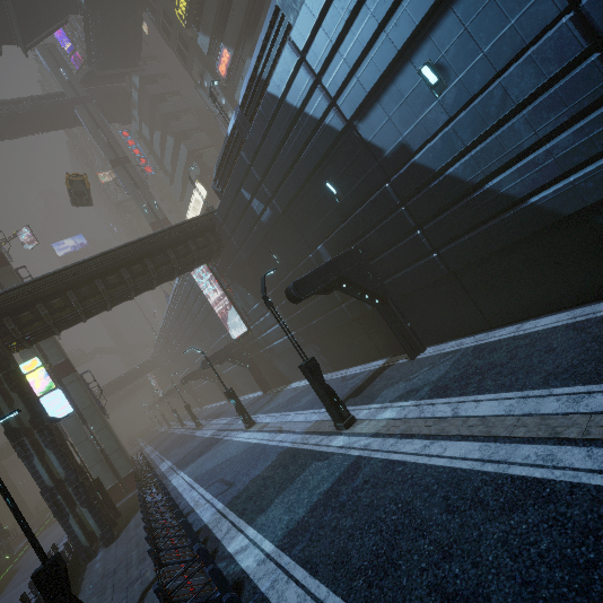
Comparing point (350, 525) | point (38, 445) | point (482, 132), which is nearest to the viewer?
point (350, 525)

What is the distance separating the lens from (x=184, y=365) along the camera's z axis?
53613 mm

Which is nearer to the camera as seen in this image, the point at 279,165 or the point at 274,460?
the point at 274,460

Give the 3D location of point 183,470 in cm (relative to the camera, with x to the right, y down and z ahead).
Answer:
(-682, 975, 2208)

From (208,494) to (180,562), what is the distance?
585cm

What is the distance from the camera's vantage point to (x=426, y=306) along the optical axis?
43.6 ft

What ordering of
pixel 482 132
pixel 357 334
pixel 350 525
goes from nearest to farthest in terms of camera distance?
pixel 350 525, pixel 482 132, pixel 357 334

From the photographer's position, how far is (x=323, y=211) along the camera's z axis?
49.2ft

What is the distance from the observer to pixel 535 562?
431 centimetres

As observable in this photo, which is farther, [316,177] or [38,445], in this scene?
[38,445]

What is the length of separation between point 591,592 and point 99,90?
59.2 metres

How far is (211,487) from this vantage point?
15.4 m

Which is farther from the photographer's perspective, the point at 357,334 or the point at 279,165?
the point at 357,334

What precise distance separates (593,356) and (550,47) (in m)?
6.37

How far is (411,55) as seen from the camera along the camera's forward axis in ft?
30.3

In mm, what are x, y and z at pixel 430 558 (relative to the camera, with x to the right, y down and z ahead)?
(1861, 3651, 5335)

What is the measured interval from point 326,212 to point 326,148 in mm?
2768

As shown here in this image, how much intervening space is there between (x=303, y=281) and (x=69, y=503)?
1667 centimetres

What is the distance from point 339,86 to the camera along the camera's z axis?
439 inches

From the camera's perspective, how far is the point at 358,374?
17.0 metres

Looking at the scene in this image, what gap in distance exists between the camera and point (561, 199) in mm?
8141

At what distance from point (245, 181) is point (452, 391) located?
13702 millimetres

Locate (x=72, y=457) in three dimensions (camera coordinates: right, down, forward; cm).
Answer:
(-1158, 787, 1949)
